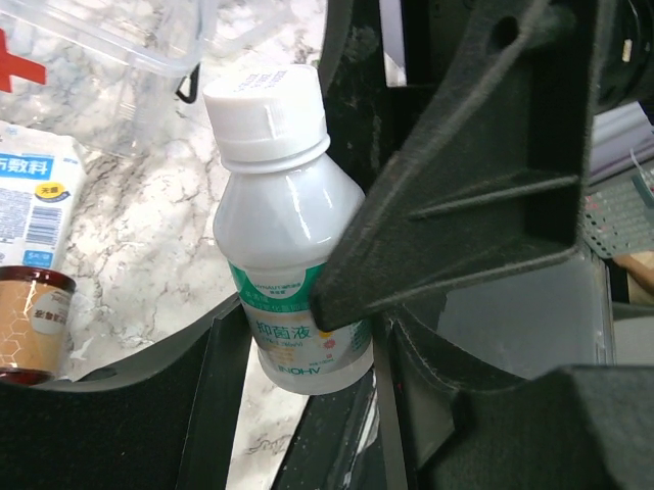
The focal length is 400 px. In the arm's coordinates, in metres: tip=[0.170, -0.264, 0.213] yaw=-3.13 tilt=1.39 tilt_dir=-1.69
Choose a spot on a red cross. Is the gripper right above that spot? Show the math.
Red cross: at (37, 74)
Going straight down, the gripper lands at: (311, 300)
Gap right in the image: about -0.129 m
Gap up in the image: about 0.165 m
Image right, in the arm's axes = (cos(yaw), sin(yaw)) = (cos(-3.13), sin(-3.13)) = (-1.000, -0.012)
Image up, in the arm's axes = (-sin(yaw), cos(yaw)) = (0.012, -1.000)
Move = gap right * image right + gap up * image up = -0.129 * (-1.000, -0.012) + 0.165 * (0.012, -1.000) = (0.131, -0.163) m
Target = tip + move = (0.170, -0.264) + (0.131, -0.163) = (0.301, -0.427) m
Distance to move = sqrt(0.131^2 + (-0.163)^2) = 0.209 m
Lined up (within 0.02 m)? 0.209 >= 0.02, so no
